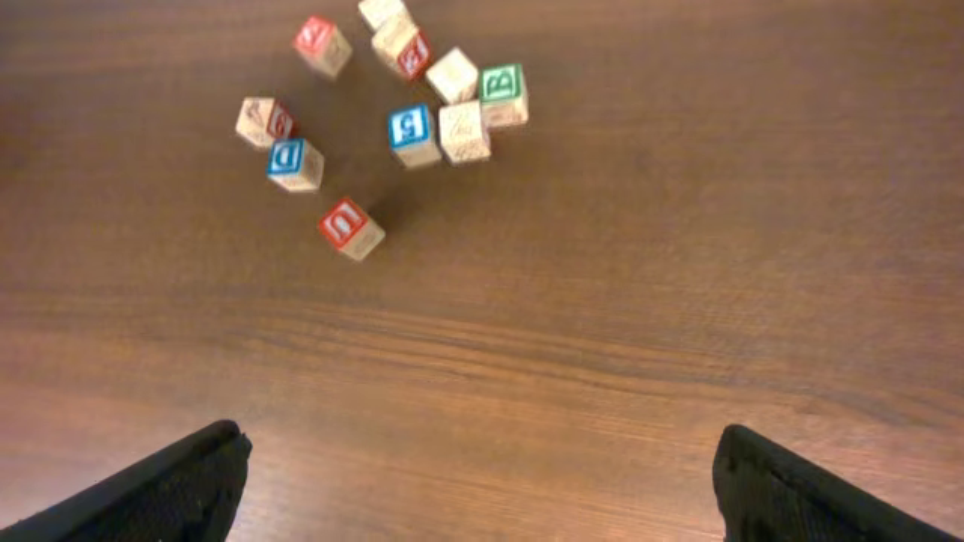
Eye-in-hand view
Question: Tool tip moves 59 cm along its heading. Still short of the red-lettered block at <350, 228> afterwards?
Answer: no

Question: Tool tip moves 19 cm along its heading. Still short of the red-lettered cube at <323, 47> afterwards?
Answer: yes

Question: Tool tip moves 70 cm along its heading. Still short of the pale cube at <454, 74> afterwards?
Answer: no

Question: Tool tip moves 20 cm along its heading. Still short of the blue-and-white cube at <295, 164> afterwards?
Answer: yes

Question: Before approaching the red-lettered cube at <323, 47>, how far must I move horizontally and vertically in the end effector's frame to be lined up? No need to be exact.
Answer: You'd move 5 in left and 3 in up.

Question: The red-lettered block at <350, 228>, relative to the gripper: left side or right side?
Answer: Left, judging by the image.

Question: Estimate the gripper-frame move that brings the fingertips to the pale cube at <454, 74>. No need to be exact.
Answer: Go 1 in left, 2 in up and 12 in forward.

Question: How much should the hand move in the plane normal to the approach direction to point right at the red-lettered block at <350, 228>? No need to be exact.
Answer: You'd move 4 in left and 2 in down.

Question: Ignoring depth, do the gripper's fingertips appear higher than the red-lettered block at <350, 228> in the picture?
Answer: No.

